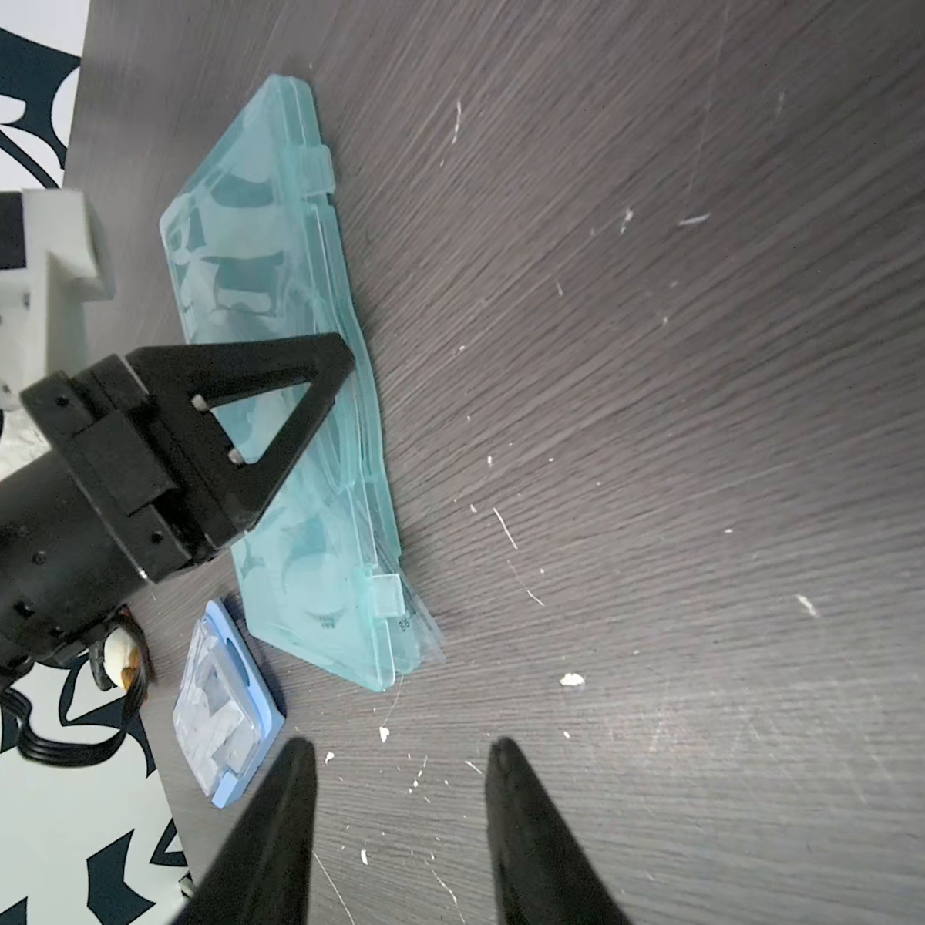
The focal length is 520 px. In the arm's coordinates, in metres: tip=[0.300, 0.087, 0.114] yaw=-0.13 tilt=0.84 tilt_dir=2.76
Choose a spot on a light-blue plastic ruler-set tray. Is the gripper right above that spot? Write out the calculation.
Light-blue plastic ruler-set tray: at (248, 226)
Spot straight below the gripper: (659, 577)
Error right in the picture: about -0.212 m
Error up in the picture: about 0.111 m
Picture right, in the arm's axes = (cos(yaw), sin(yaw)) = (cos(-0.13), sin(-0.13)) = (0.992, -0.130)
Picture up, in the arm's axes = (-sin(yaw), cos(yaw)) = (0.130, 0.992)
Move = error right * picture right + error up * picture up = -0.212 * (0.992, -0.130) + 0.111 * (0.130, 0.992) = (-0.196, 0.138) m
Target = tip + move = (0.300, 0.087) + (-0.196, 0.138) = (0.104, 0.225) m
Distance to move = sqrt((-0.196)^2 + 0.138^2) = 0.240 m
Lined up (within 0.02 m)? 0.240 >= 0.02, so no
